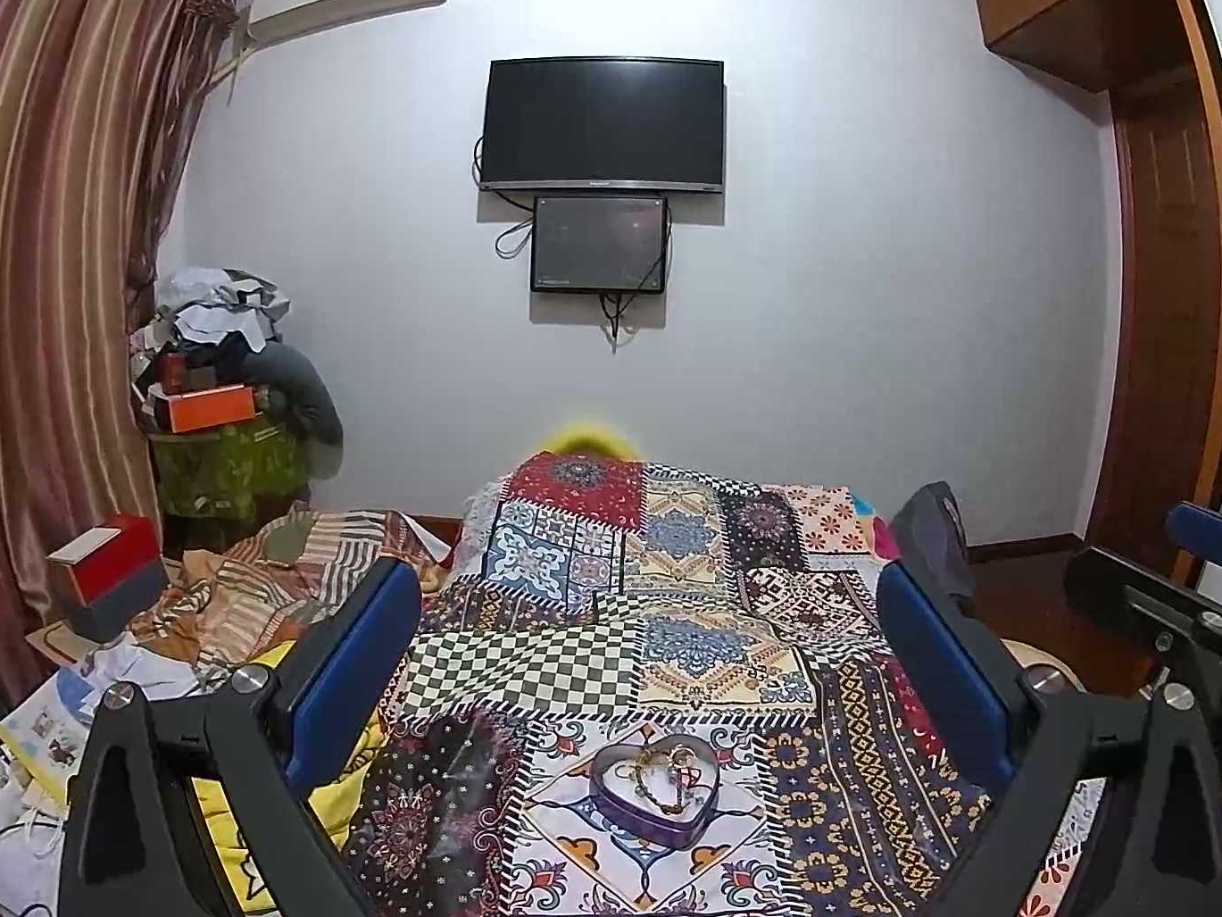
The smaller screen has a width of 384 millimetres.
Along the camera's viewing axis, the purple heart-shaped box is 338 millimetres out.
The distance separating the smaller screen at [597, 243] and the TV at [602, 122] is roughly 377 millimetres.
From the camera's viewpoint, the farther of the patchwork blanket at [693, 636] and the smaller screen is the smaller screen.
